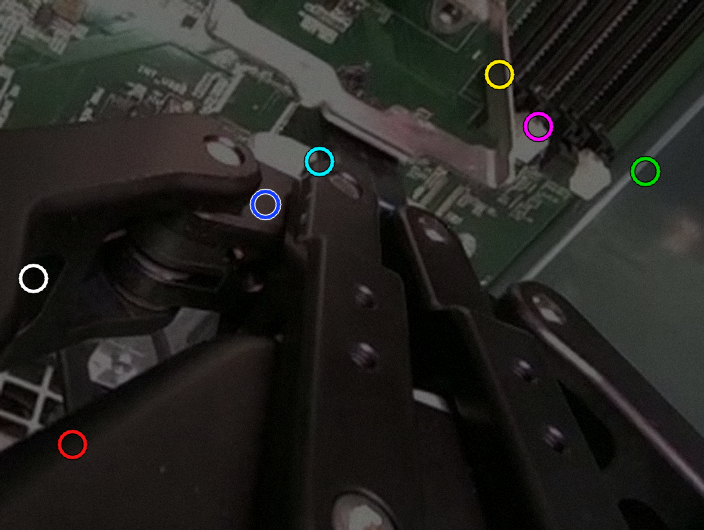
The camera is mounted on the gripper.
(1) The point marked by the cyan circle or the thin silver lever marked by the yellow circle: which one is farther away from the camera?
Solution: The thin silver lever marked by the yellow circle
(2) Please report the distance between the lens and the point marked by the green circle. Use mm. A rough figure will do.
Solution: 213 mm
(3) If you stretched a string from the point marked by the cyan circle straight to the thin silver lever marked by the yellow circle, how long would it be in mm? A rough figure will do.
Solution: 74 mm
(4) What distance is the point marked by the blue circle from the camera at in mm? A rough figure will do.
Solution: 129 mm
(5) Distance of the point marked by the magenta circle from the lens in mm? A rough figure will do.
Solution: 194 mm
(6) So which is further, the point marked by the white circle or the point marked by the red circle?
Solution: The point marked by the white circle
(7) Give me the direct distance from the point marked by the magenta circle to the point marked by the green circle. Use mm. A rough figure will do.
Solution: 37 mm
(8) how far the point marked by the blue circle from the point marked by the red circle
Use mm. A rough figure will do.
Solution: 66 mm
